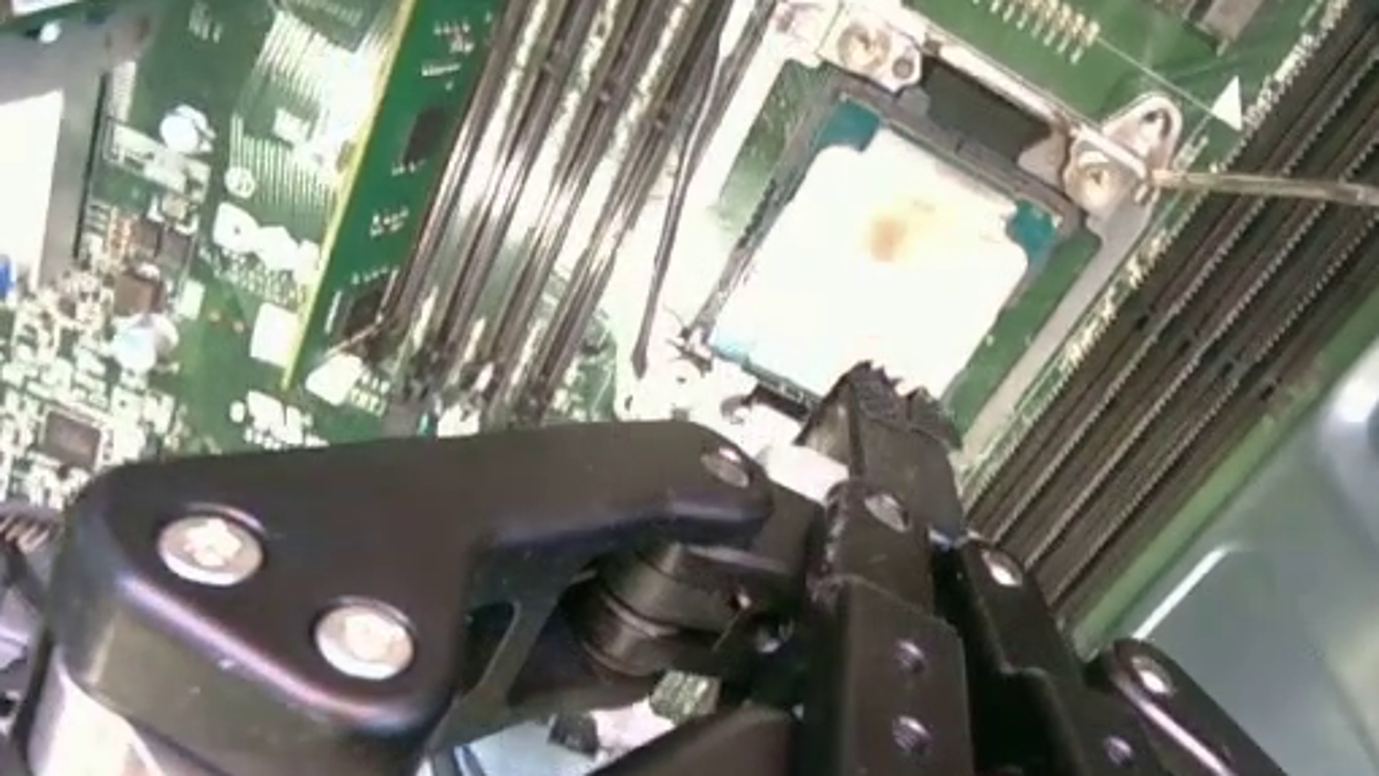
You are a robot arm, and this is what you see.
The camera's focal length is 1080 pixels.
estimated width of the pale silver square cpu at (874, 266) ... 4 centimeters
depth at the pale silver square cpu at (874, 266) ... 19 centimeters
